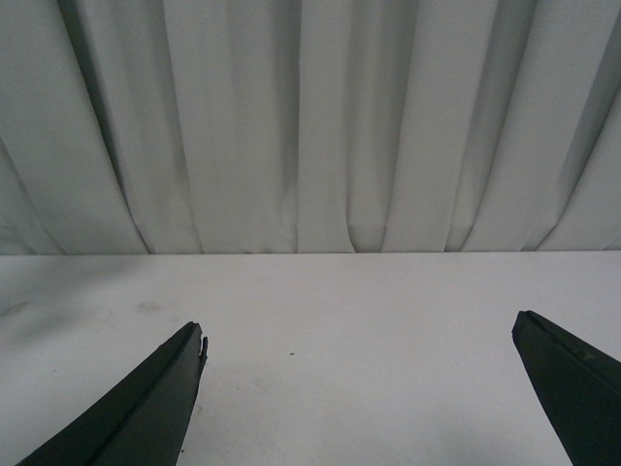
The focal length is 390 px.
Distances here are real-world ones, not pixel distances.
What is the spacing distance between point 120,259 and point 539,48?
609 millimetres

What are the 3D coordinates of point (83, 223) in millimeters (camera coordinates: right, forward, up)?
(-331, 560, 20)

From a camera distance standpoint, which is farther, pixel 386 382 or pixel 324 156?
pixel 324 156

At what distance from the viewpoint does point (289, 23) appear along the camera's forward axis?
419 millimetres

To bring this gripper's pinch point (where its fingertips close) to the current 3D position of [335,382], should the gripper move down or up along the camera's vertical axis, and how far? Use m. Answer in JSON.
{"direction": "down", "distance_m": 0.123}

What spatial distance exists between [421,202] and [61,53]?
18.32 inches

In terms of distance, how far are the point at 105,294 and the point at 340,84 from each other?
1.324 ft

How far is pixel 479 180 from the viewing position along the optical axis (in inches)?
20.58

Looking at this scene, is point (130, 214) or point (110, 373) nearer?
point (110, 373)

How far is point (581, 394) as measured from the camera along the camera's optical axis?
0.241 feet

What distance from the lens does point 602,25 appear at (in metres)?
0.395

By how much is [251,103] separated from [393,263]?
0.293 meters

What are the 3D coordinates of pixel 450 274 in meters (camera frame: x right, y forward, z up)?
(0.196, 0.541, -0.051)

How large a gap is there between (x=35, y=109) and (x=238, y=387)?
1.320ft

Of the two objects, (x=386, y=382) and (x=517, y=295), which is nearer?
(x=386, y=382)

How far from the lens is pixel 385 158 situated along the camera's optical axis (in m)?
0.503

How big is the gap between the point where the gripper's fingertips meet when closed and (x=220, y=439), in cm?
29.6

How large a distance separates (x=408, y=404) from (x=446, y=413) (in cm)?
3.5

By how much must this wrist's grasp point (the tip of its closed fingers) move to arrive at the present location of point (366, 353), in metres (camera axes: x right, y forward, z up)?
(0.053, 0.320, -0.104)

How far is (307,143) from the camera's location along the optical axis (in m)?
0.475

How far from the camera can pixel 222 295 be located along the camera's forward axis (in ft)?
1.668

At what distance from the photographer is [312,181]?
0.508 meters

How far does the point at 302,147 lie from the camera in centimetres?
47.9

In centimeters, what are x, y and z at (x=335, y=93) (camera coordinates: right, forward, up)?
(2.8, 44.2, 16.5)

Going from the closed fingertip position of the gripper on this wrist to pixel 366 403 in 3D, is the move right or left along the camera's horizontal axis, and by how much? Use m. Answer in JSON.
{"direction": "right", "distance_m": 0.045}
